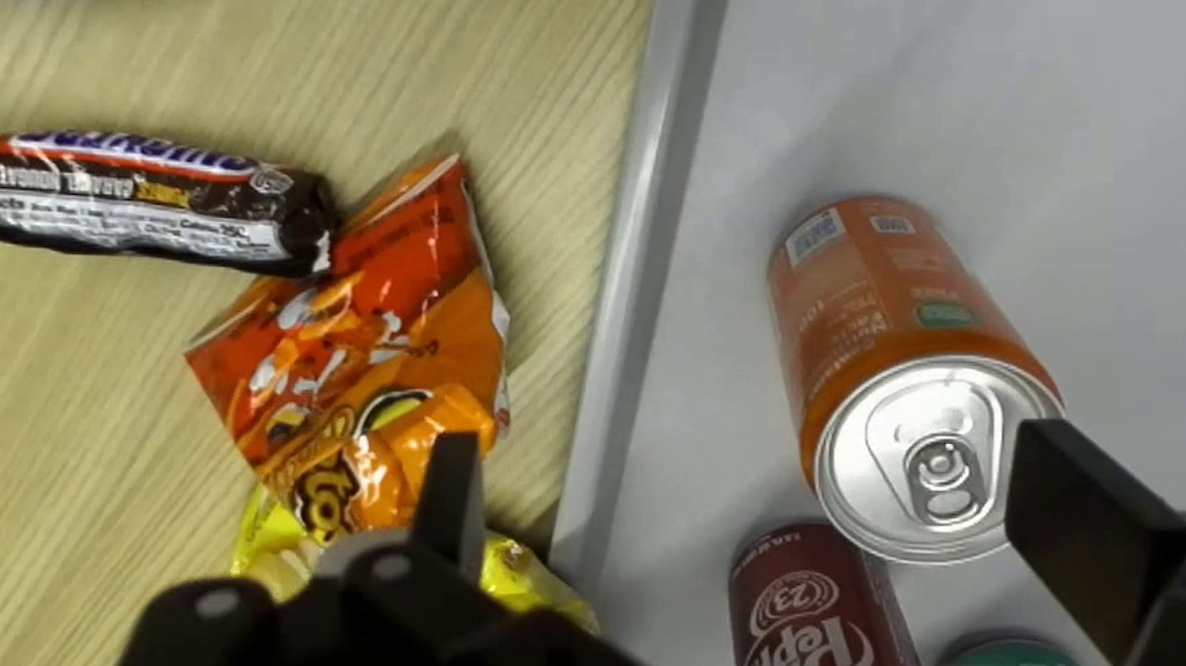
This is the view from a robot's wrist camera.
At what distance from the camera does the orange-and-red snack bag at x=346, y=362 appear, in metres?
about 0.286 metres
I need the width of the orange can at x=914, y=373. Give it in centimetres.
about 5.4 centimetres
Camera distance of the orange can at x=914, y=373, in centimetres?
about 20.6 centimetres
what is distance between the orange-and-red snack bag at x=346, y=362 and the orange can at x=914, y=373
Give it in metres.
about 0.158 metres
